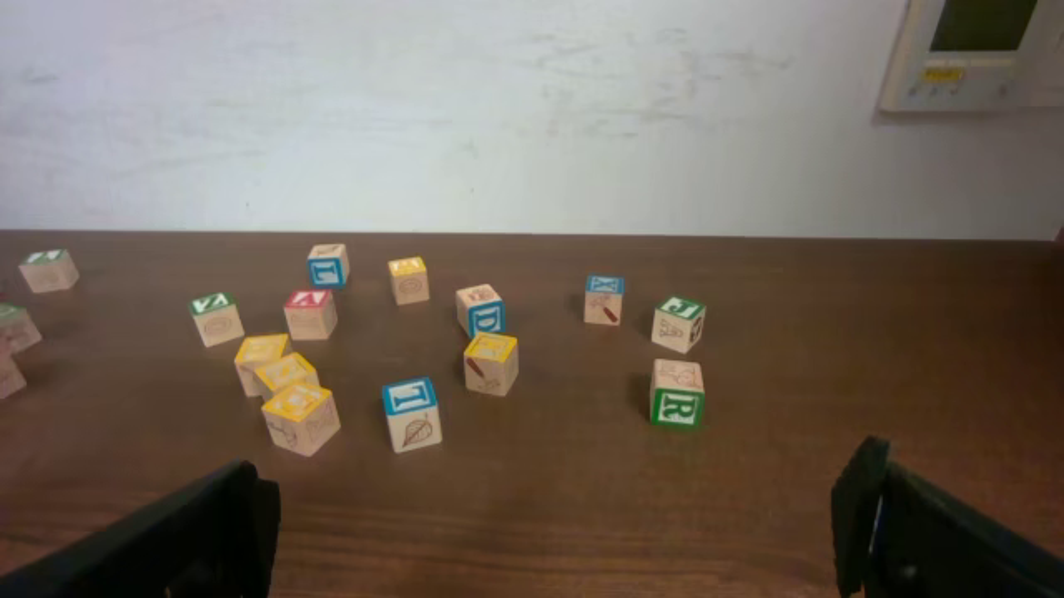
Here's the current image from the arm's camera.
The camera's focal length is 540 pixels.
Q: If the cube at (489,356) were shoved straight toward the green block at (677,407), which way would it slide in the camera's view, right or left? Answer in JSON.
A: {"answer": "right"}
Q: After swapping the cube at (489,356) with the green block at (677,407), is the cube at (489,356) on the left or right side of the green block at (677,407), as seen by the camera? Answer in JSON.
A: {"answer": "right"}
